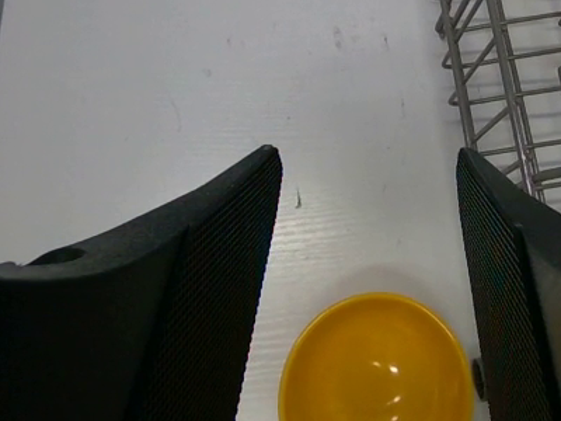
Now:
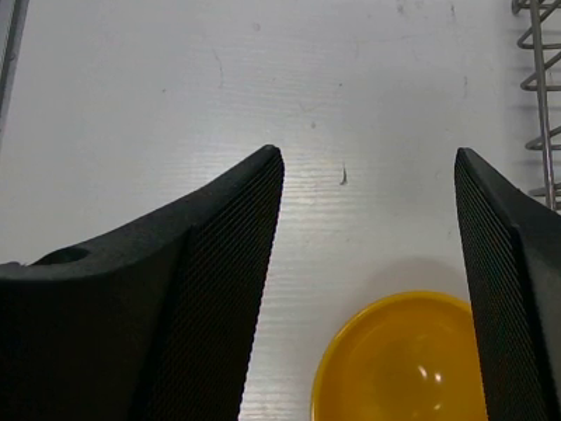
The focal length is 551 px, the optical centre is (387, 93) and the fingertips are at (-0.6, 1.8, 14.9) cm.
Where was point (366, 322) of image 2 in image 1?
[324, 325]
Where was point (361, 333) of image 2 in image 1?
[320, 336]
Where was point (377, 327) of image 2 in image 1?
[337, 331]
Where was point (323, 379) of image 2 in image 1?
[288, 380]
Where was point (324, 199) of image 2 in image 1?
[281, 223]
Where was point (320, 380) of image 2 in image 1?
[285, 381]
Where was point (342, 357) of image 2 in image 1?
[304, 359]
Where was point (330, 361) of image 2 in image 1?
[291, 362]
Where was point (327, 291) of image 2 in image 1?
[289, 305]
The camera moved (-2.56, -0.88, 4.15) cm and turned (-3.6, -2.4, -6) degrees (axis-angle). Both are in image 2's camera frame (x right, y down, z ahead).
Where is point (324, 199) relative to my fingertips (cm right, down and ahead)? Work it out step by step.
In image 1: (281, 223)
Lens distortion: small
Without the rotation = (281, 223) rotated by (3.6, 2.4, 6) degrees = (295, 176)
Shift in x = 295 − 324 = -29 px
Pixels from centre = 295 − 387 = -92 px
Depth = (focal length × move right − pixels from centre × move ahead) ÷ shift = (551 × (-2.56) − (-92) × 4.15) ÷ (-29) = (-1410.56 − (-381.8)) ÷ (-29) = -1028.76 ÷ (-29) = 35.5 cm
Right of the camera = (x − centre x) × depth ÷ focal length = (324 − 387) × 35.5 ÷ 551 = -4.1 cm
Down from the camera = (y − centre y) × depth ÷ focal length = (199 − 93) × 35.5 ÷ 551 = 6.8 cm
From the fingertips = (right, down, depth) − fingertips = (-4.1, 6.8, 35.5) − (-0.6, 1.8, 14.9) = (-3.5, 5.0, 20.6) cm
Between the fingers? no
